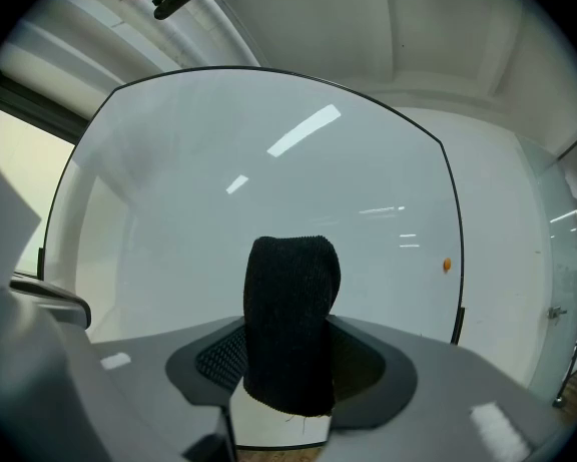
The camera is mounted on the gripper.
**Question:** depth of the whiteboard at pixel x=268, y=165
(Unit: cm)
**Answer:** 24.5 cm

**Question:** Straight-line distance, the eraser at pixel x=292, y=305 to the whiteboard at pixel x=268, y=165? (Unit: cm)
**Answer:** 22.3 cm

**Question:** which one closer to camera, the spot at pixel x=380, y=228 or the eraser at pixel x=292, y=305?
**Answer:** the eraser at pixel x=292, y=305

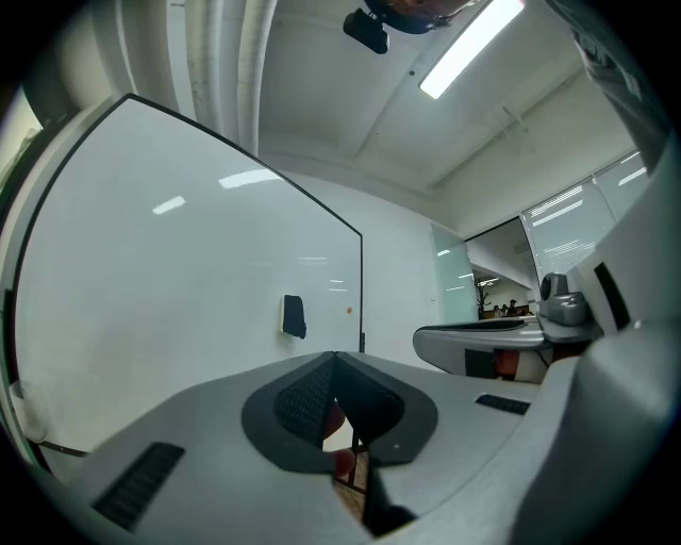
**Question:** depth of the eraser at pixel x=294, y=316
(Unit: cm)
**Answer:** 47.1 cm

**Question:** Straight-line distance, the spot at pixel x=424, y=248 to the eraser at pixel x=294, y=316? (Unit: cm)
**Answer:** 189.2 cm

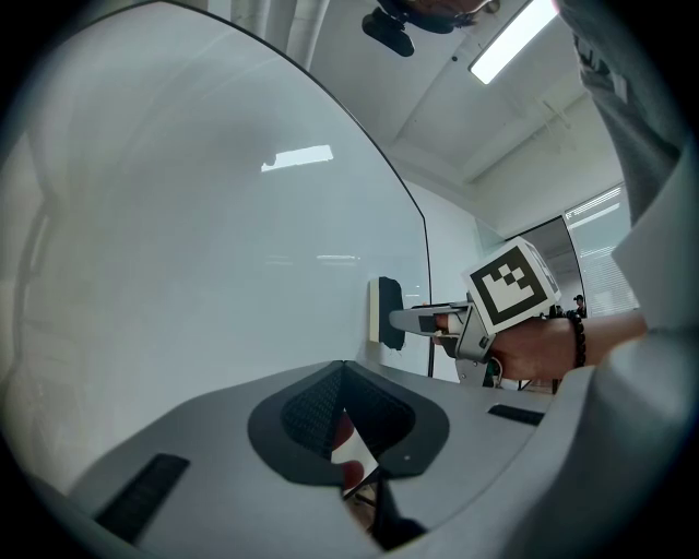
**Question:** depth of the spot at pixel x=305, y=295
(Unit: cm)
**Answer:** 19.1 cm

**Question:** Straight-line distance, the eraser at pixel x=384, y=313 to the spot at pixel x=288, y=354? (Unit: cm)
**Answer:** 17.1 cm

